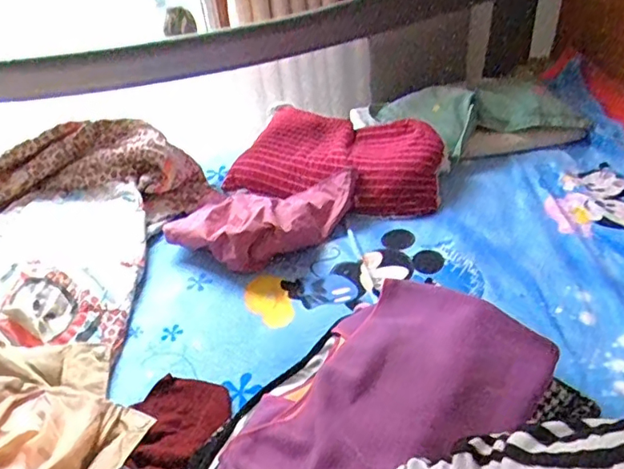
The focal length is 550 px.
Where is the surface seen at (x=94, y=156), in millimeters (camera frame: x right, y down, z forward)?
(-461, -165, 1158)

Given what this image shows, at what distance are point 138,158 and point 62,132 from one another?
20.1 cm

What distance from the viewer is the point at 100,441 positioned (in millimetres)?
733

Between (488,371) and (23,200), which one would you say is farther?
(23,200)

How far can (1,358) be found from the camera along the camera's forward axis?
766mm

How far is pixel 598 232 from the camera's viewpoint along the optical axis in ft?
3.366

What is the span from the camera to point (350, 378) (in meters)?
0.707

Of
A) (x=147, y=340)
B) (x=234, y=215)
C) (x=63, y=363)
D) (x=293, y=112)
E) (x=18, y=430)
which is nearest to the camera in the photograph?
(x=18, y=430)

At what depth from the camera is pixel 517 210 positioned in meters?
1.081

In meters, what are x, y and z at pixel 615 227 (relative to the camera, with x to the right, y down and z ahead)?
(0.576, -0.014, 1.033)

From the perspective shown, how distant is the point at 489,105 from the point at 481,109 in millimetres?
19

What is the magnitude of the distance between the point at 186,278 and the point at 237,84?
0.742 metres

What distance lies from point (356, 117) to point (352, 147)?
0.242m

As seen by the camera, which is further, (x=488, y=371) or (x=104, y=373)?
(x=104, y=373)

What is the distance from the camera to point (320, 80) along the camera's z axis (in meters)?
1.619

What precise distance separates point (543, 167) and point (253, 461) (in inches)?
35.90

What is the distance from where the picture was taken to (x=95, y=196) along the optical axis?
1.166 metres

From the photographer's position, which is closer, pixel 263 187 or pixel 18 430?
pixel 18 430

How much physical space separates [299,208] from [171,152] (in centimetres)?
31.1

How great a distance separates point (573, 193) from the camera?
43.39 inches

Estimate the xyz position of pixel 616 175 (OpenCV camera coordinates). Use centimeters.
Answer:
(64.4, -12.4, 115.0)

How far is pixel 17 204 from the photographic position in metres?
1.137

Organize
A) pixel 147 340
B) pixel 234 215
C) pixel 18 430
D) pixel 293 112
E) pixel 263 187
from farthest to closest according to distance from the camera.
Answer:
pixel 293 112 → pixel 263 187 → pixel 234 215 → pixel 147 340 → pixel 18 430
